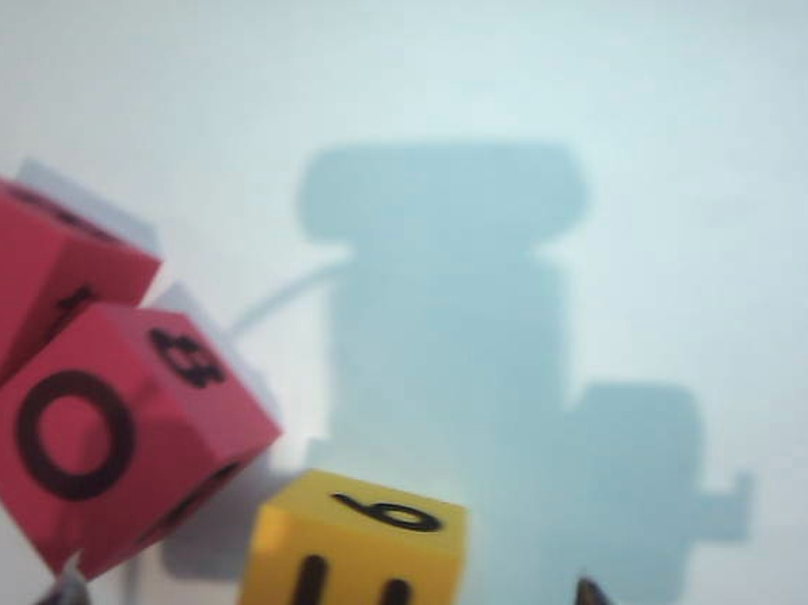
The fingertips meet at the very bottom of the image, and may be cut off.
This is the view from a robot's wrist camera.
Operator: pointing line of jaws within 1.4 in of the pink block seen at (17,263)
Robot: No
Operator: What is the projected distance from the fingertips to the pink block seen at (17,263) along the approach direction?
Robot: Roughly 80 mm
